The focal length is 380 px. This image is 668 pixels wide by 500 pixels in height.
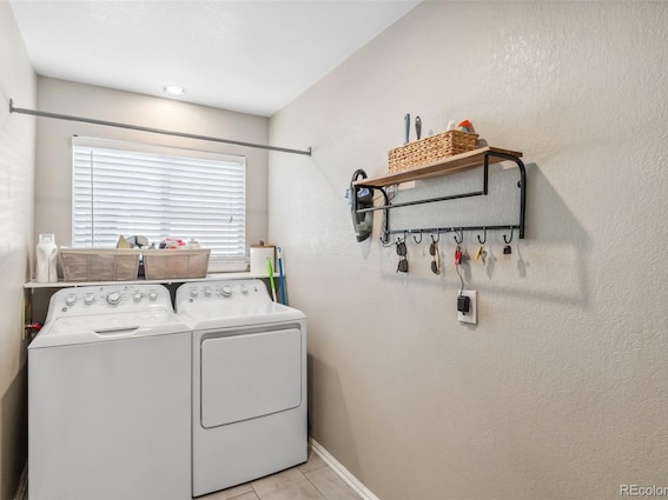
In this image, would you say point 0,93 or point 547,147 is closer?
point 547,147

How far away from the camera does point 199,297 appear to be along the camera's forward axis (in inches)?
98.8

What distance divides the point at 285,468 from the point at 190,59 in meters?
2.48

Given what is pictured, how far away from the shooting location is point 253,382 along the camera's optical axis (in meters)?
2.13

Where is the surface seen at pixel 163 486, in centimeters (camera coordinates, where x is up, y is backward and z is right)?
(-120, -189, -87)

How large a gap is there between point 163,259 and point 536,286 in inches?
83.4

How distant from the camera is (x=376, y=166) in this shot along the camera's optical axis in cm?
199

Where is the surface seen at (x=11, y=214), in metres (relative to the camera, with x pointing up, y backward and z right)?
(0.17, -1.73, -1.53)

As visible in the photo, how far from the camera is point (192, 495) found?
198 centimetres

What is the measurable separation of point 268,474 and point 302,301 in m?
1.08

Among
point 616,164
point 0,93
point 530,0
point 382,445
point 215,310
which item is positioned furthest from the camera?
point 215,310

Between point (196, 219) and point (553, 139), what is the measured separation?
2.44m

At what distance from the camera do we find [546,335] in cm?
125

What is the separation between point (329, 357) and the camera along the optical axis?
2.38 meters

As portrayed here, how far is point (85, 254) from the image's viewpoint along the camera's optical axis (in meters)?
2.19

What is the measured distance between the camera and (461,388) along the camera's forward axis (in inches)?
60.4

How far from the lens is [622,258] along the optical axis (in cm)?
107

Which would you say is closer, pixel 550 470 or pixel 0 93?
pixel 550 470

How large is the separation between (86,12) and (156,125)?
1.02 meters

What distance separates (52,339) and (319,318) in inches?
56.9

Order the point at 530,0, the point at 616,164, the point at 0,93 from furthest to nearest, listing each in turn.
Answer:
the point at 0,93 > the point at 530,0 > the point at 616,164

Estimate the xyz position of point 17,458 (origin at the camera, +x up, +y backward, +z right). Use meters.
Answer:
(-1.09, -1.91, -1.65)

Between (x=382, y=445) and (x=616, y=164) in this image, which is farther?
(x=382, y=445)
